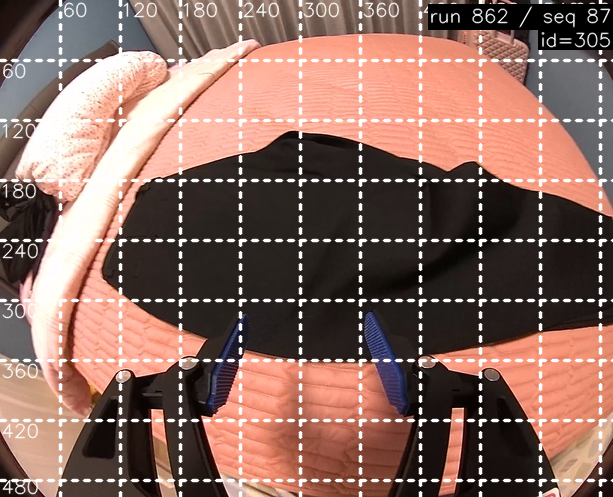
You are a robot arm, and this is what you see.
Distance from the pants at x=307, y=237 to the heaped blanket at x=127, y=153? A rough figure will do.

The straight-line distance between the heaped blanket at x=127, y=153 and the pants at x=307, y=237 is 22 inches.

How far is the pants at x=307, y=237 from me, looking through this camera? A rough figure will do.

The depth of the pants at x=307, y=237 is 10 inches.

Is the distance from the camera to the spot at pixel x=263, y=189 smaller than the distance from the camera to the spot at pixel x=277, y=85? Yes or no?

yes

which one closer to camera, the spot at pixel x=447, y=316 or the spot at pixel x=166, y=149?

Between the spot at pixel x=166, y=149 and the spot at pixel x=447, y=316, the nearer to the camera turns out to be the spot at pixel x=447, y=316.

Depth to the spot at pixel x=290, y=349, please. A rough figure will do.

The spot at pixel x=290, y=349 is at a depth of 7 inches.

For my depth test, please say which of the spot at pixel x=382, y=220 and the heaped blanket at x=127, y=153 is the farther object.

Of the spot at pixel x=382, y=220 and the heaped blanket at x=127, y=153, the one with the larger depth is the heaped blanket at x=127, y=153.

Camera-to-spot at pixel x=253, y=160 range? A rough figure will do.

The spot at pixel x=253, y=160 appears at a camera distance of 12 inches.

